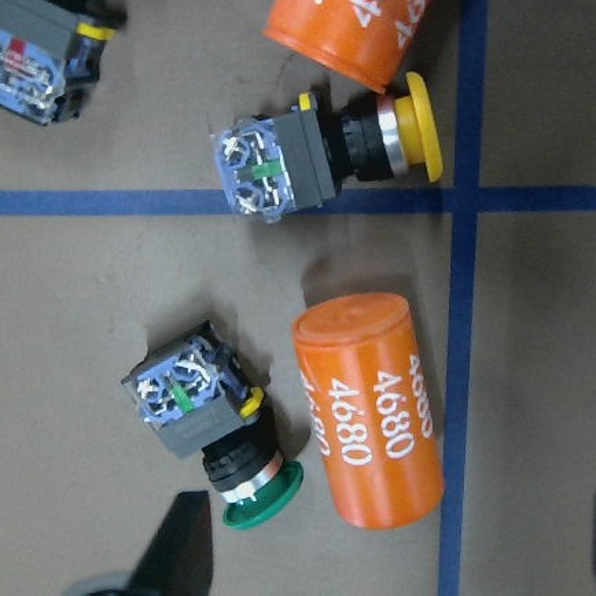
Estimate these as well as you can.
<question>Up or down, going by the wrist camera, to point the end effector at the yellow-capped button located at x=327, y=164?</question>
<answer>Up</answer>
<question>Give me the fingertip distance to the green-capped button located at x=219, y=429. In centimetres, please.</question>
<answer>~11 centimetres</answer>
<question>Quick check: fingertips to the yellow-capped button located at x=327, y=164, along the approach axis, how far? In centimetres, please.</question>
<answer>~8 centimetres</answer>
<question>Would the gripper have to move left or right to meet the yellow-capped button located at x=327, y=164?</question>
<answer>Left</answer>
